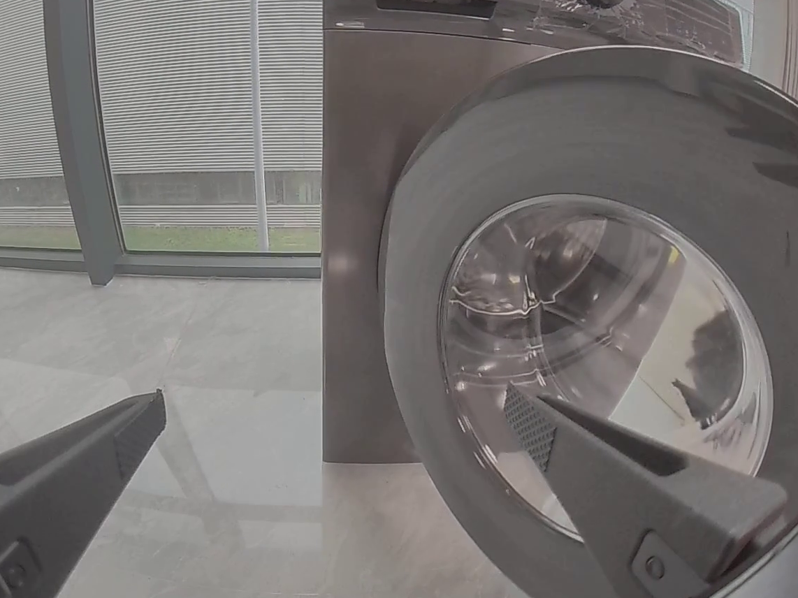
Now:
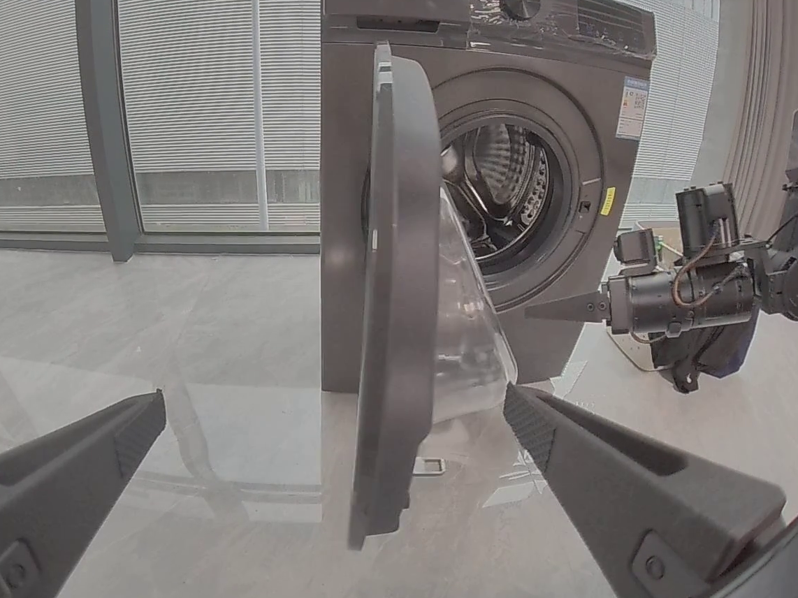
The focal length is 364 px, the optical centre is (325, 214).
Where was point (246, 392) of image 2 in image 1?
[233, 459]
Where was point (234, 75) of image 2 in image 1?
[223, 76]
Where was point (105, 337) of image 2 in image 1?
[76, 379]
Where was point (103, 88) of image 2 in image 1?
[76, 91]
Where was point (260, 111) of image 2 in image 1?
[259, 114]
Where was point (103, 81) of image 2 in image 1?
[75, 84]
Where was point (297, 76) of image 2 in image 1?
[298, 77]
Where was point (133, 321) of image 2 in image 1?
[108, 360]
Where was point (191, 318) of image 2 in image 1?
[173, 360]
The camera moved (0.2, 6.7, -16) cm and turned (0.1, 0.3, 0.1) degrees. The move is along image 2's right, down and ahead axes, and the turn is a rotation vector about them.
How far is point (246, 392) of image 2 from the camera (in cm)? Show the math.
In image 1: (233, 459)
Lens distortion: too large to triangulate
Estimated depth: about 75.5 cm
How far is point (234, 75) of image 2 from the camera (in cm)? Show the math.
In image 1: (223, 76)
Lens distortion: too large to triangulate
Estimated depth: about 120.0 cm
